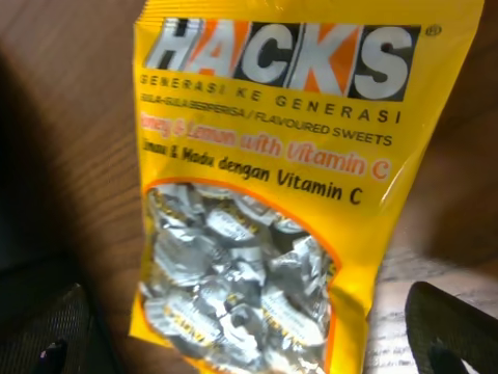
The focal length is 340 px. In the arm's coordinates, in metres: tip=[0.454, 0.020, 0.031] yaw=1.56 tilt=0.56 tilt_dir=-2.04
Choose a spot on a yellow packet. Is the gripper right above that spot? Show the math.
Yellow packet: pixel (275, 178)
Where the gripper would land: (269, 283)
Error right in the image ~ 0.003 m
Error up in the image ~ 0.035 m
Image right, in the arm's axes = (cos(yaw), sin(yaw)) = (cos(1.56), sin(1.56)) = (0.011, 1.000)
Image up, in the arm's axes = (-sin(yaw), cos(yaw)) = (-1.000, 0.011)
Move = error right * image right + error up * image up = 0.003 * (0.011, 1.000) + 0.035 * (-1.000, 0.011) = (-0.035, 0.003) m
New position = tip + move = (0.454, 0.020) + (-0.035, 0.003) = (0.419, 0.023) m
Distance to move = sqrt((-0.035)**2 + 0.003**2) = 0.035 m
Lined up (within 0.02 m)? 0.035 >= 0.02, so no
